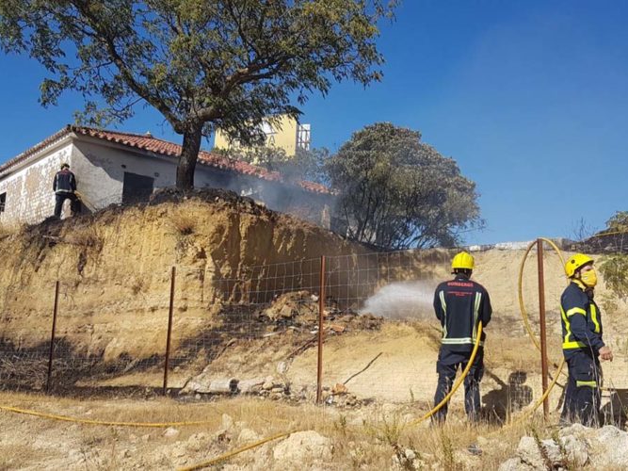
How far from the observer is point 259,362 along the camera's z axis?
32.5ft

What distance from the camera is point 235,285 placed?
40.8 ft

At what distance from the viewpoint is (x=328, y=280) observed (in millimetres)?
13989

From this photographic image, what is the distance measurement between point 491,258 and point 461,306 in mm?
9205

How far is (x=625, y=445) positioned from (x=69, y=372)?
10705 millimetres

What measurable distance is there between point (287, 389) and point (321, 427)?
3.11 meters

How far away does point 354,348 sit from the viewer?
31.4 ft

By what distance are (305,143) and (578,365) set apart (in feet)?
69.8

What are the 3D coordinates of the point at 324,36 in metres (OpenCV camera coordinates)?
(0.24, -4.62, 12.97)

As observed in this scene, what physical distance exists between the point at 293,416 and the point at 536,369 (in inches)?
135

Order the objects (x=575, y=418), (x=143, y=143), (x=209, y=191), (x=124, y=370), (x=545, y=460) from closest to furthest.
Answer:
(x=545, y=460) < (x=575, y=418) < (x=124, y=370) < (x=209, y=191) < (x=143, y=143)

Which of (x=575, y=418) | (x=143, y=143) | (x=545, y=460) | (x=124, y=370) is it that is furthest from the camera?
(x=143, y=143)

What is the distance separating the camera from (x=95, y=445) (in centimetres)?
607

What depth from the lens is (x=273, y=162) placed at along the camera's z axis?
23.4 m

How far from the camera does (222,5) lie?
13.2 meters

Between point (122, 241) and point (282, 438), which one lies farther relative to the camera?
point (122, 241)

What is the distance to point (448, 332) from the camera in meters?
6.05

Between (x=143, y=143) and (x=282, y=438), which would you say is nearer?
(x=282, y=438)

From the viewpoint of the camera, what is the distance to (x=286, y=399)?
8.35 metres

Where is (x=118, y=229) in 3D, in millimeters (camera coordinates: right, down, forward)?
(-4977, -155, 14141)

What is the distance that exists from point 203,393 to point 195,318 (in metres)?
2.71

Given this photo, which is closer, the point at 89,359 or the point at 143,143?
the point at 89,359

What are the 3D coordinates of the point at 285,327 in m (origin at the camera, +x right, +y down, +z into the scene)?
(-0.56, 1.81, 11.02)
